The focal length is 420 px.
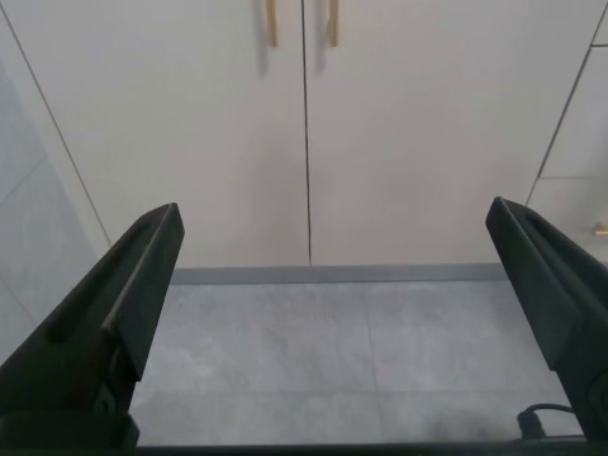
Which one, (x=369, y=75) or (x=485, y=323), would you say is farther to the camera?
(x=485, y=323)

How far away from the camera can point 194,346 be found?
85.7cm

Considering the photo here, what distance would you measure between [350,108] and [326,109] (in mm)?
37

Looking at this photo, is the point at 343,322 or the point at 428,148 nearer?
the point at 428,148

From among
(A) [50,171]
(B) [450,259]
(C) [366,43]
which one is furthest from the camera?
(B) [450,259]

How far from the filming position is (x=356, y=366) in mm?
814

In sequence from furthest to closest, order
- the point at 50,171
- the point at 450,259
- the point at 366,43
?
1. the point at 450,259
2. the point at 50,171
3. the point at 366,43

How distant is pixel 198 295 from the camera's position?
3.192ft

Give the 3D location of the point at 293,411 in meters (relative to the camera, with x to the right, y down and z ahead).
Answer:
(-0.019, 0.334, 0.742)

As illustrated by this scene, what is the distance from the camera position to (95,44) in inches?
22.09

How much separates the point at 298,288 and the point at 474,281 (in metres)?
0.427

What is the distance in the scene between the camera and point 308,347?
2.795ft

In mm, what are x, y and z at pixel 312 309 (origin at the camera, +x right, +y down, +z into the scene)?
(20, 187, 937)

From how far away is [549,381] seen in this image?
0.780 metres

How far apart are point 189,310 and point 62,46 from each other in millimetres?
582

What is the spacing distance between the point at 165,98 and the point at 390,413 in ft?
2.151

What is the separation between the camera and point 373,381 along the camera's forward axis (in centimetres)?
78.8

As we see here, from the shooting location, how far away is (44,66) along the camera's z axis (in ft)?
1.899

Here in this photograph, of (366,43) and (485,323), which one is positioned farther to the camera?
(485,323)

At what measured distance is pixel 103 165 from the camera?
27.21 inches

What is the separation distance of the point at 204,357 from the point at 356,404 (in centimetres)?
31.7

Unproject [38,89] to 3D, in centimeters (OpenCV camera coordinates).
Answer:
(-38.9, -20.3, 60.1)

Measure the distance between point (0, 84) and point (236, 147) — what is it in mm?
337
